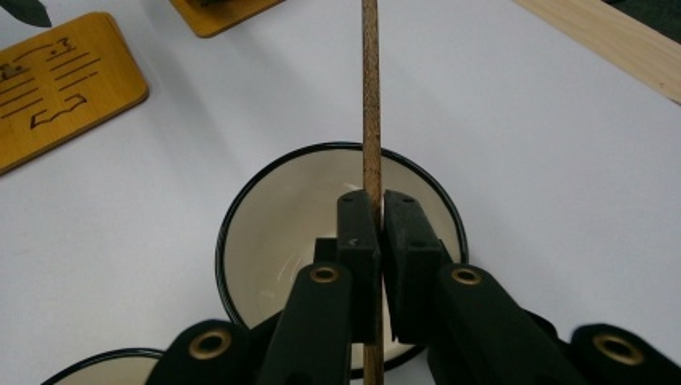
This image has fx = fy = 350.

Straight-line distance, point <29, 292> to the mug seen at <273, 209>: 19.8 centimetres.
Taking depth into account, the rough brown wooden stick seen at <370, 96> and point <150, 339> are 19.4 centimetres apart.
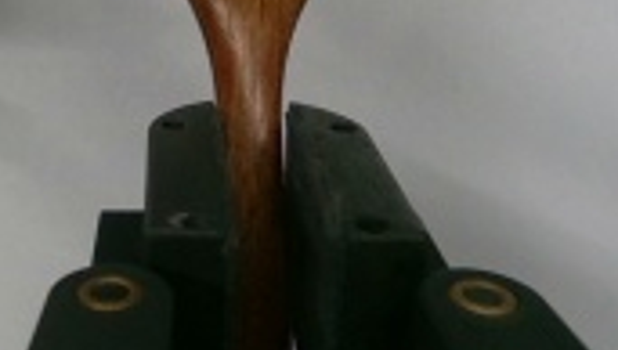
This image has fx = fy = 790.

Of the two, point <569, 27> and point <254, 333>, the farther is point <569, 27>.
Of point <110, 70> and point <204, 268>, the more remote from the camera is point <110, 70>.
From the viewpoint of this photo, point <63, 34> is 18.2 centimetres away.
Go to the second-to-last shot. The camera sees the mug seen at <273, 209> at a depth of 15.0 centimetres.
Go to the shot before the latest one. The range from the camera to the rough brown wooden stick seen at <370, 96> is 11.7 centimetres.
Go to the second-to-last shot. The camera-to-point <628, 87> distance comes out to 26.6 centimetres.
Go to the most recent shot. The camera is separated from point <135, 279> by 7.0 centimetres.
